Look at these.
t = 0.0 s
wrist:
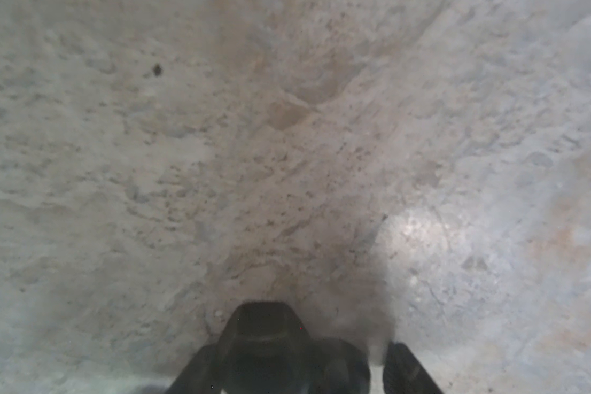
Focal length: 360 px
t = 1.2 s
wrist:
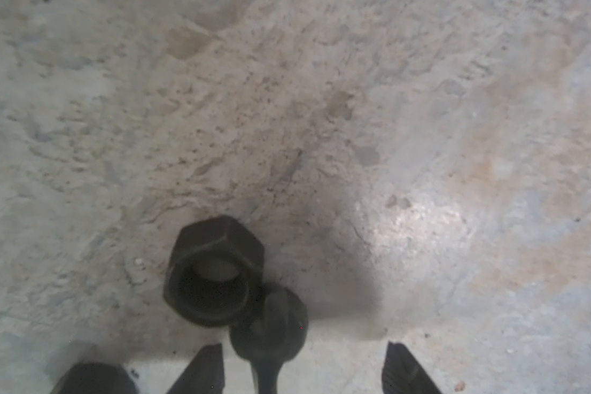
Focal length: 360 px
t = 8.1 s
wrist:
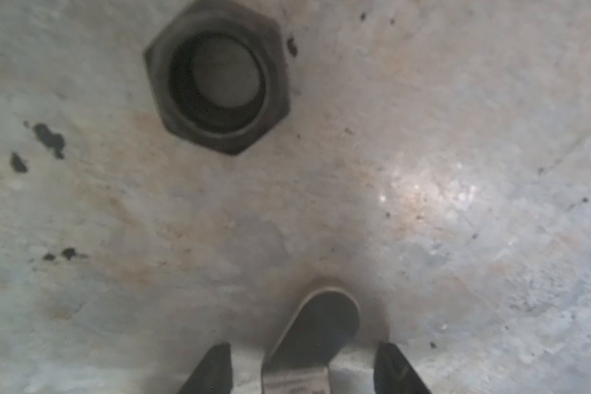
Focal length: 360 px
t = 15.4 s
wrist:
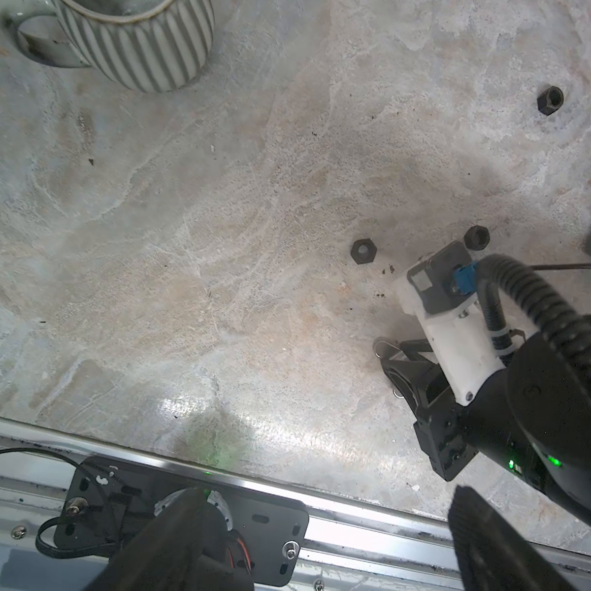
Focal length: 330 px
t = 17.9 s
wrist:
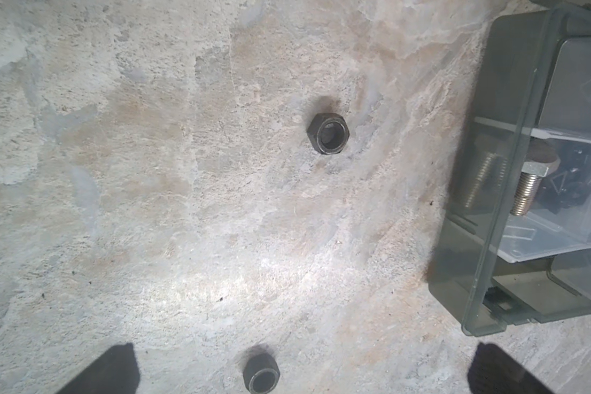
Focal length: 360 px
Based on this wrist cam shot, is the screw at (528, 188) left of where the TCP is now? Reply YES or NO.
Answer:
NO
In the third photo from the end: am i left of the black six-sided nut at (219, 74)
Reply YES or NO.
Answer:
NO
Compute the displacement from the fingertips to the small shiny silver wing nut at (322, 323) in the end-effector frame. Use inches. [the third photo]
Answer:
0.2 right, 0.6 up, 0.0 back
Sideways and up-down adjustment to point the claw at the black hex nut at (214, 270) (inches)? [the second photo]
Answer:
0.8 left, 1.0 up
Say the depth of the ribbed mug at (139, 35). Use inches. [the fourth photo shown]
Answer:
8.0
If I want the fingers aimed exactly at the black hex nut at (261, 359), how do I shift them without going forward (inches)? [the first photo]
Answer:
0.4 left, 0.4 up
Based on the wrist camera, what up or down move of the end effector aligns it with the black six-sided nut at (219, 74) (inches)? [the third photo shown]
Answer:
2.8 up
